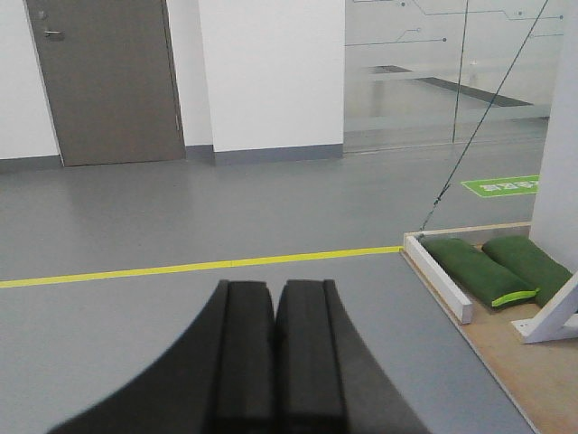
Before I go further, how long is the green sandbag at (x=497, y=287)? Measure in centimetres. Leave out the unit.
42.4
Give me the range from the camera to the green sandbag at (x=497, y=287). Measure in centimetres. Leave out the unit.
151.2
